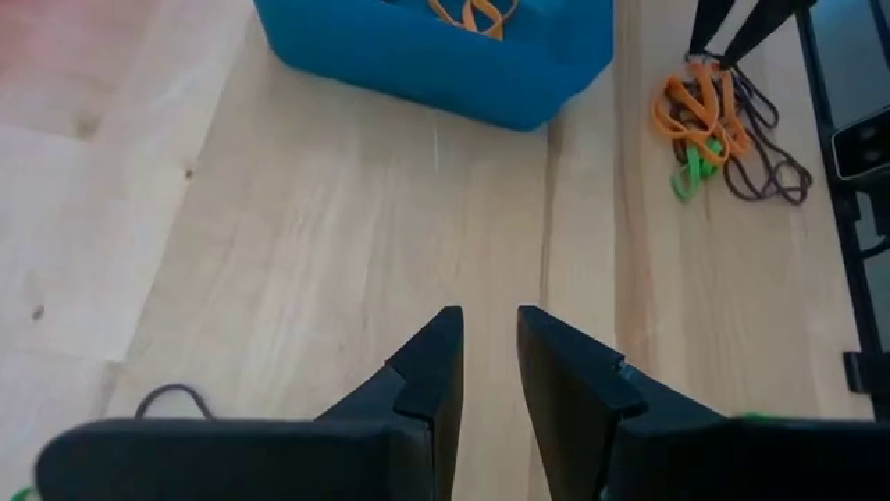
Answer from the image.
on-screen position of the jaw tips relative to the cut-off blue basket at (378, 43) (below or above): below
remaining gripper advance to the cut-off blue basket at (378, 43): 14.9 centimetres
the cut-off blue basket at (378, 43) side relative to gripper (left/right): left
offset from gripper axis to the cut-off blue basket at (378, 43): left 4.5 centimetres, then up 7.8 centimetres
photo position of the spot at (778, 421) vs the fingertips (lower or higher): lower
